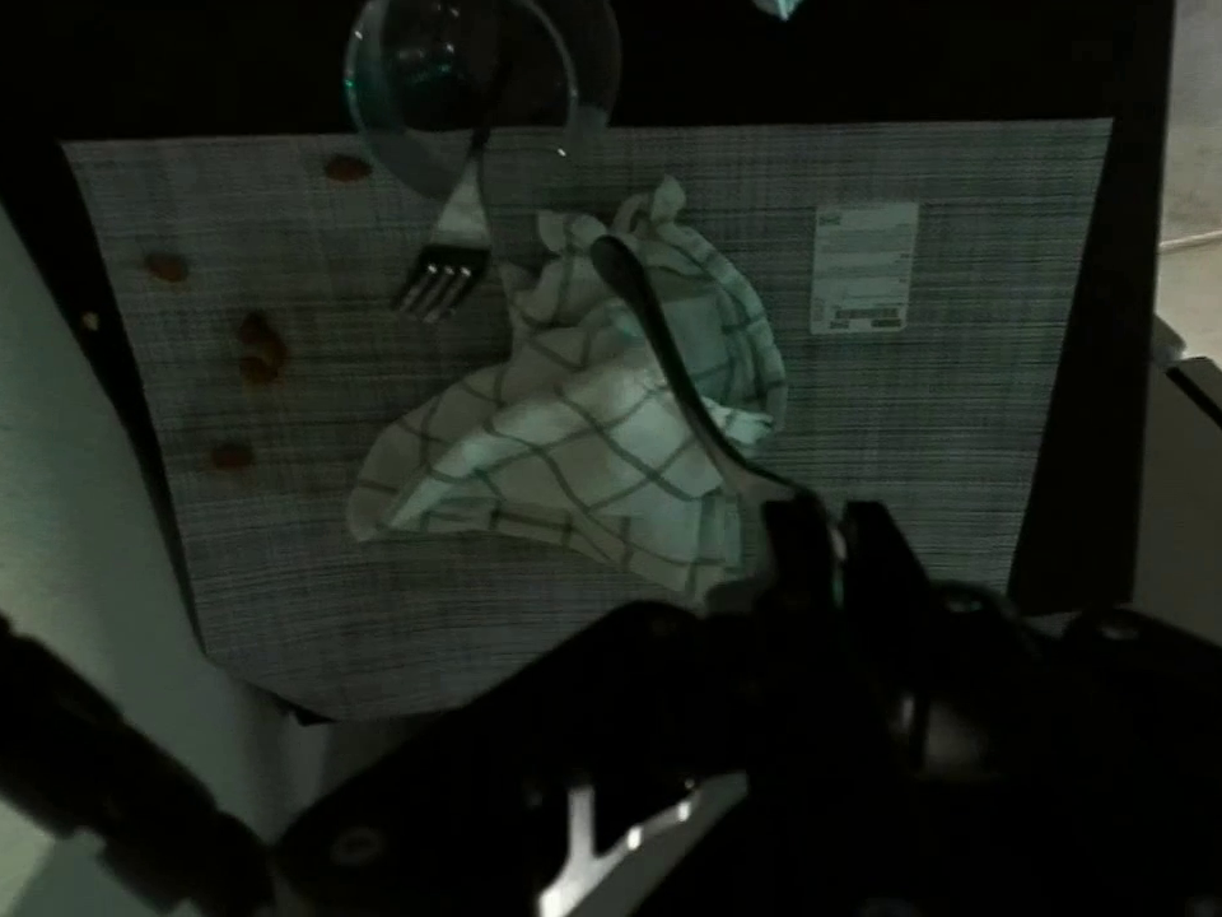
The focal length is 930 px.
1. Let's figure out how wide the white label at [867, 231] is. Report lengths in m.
0.044
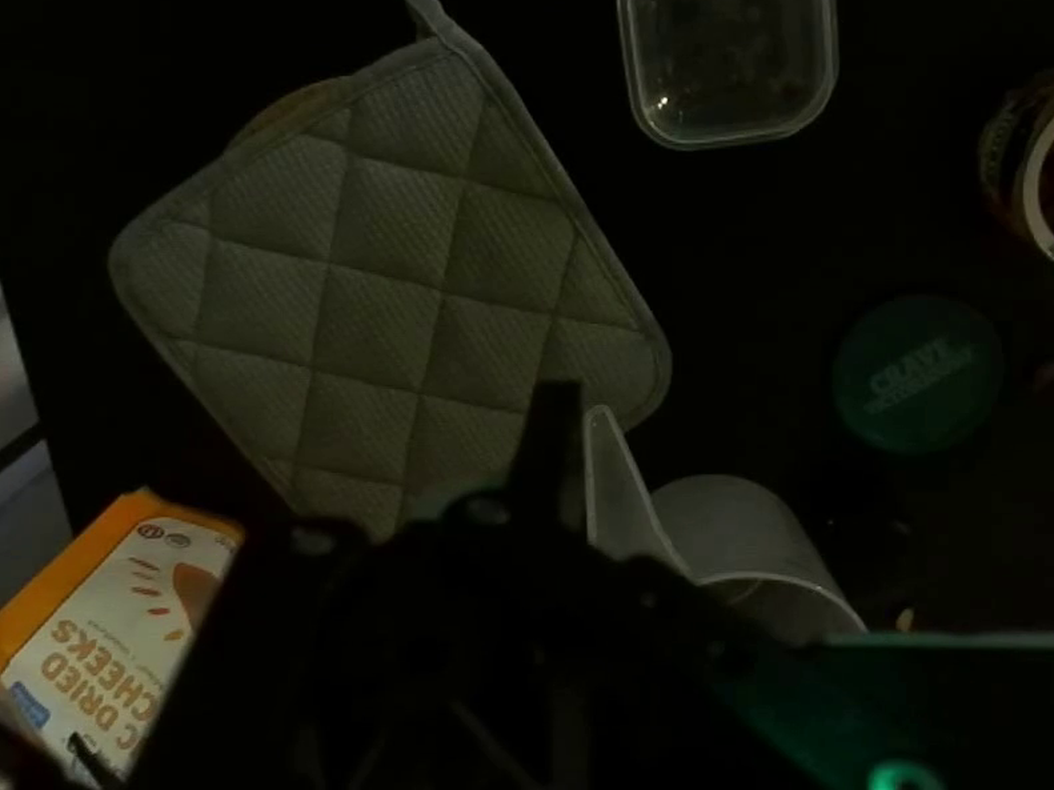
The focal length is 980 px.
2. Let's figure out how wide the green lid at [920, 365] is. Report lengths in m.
0.086
